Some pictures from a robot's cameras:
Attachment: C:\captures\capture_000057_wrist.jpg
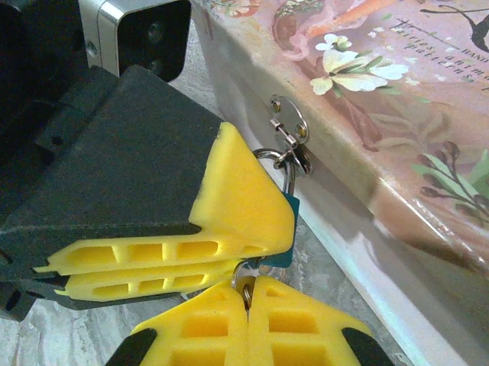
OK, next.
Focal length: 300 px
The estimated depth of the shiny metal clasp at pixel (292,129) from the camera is 10.6 cm.
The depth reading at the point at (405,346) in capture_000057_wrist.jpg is 12.0 cm.
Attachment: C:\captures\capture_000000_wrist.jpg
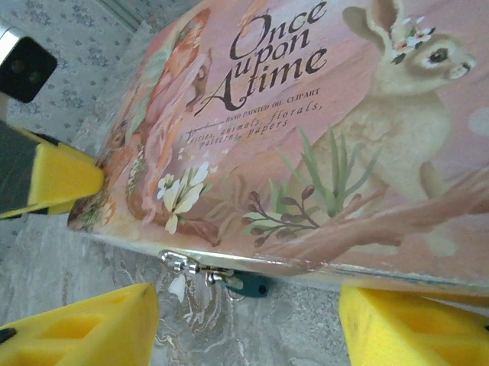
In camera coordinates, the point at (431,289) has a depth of 6.1 cm.
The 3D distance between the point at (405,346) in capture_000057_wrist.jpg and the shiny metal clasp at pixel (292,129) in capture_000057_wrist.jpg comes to 9.9 cm.
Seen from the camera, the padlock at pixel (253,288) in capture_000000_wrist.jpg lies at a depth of 16.3 cm.
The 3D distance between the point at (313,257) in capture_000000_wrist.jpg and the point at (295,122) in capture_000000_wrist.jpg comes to 4.6 cm.
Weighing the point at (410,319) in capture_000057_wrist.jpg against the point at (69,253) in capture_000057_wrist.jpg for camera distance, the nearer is the point at (69,253) in capture_000057_wrist.jpg.
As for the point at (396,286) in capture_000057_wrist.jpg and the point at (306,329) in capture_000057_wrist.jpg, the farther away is the point at (396,286) in capture_000057_wrist.jpg.
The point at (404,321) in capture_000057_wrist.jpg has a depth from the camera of 10.9 cm.
